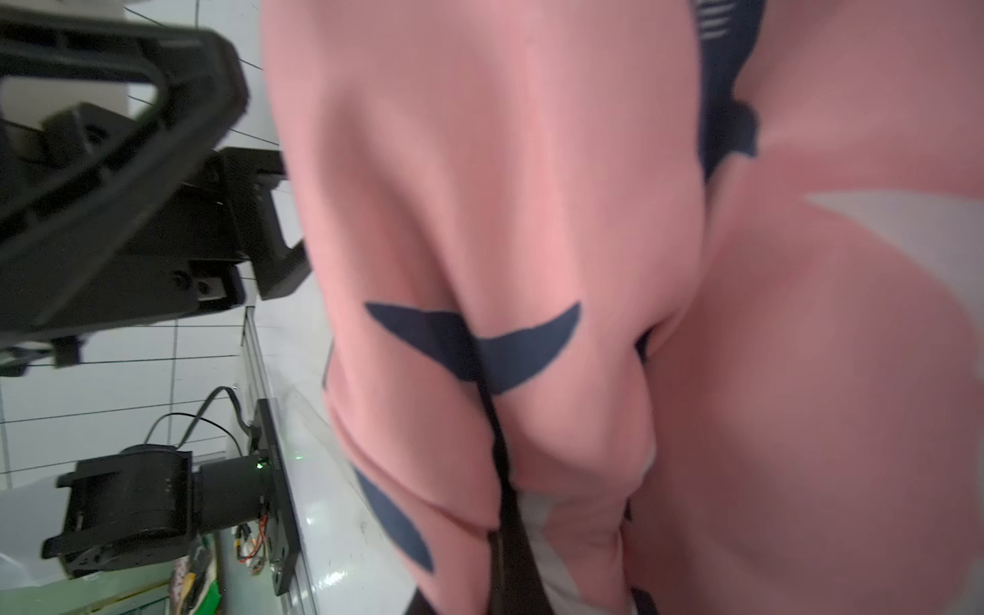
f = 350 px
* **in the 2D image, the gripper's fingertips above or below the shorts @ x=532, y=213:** below
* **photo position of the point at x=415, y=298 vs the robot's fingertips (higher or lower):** higher
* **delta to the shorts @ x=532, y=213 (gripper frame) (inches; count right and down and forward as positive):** (+0, -3, +0)
